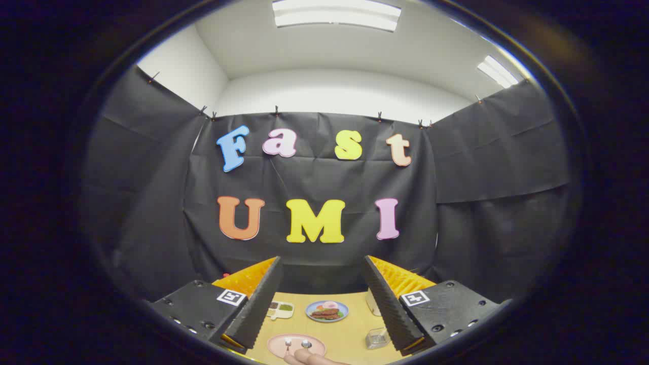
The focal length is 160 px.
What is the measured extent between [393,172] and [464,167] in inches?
21.84

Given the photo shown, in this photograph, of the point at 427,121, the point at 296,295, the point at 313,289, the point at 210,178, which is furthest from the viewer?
the point at 427,121

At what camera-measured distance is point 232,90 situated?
1743 mm

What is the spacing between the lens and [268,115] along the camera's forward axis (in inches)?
46.28

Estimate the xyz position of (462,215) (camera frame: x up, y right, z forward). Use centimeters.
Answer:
(-22.5, 87.9, 78.9)

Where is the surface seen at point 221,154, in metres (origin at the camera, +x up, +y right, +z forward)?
(0.269, -0.810, 1.015)

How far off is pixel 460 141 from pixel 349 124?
0.907m

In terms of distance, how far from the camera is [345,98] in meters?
1.650

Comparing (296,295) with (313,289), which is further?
(313,289)

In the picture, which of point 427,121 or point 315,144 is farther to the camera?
point 427,121

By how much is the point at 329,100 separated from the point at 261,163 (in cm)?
121.3

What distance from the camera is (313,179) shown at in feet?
3.457

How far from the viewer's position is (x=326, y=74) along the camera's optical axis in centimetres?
180.1

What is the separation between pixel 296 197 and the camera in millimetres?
1003

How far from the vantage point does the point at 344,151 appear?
116.0 centimetres

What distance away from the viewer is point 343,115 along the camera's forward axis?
1.264 m

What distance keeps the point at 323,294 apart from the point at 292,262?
0.339 meters
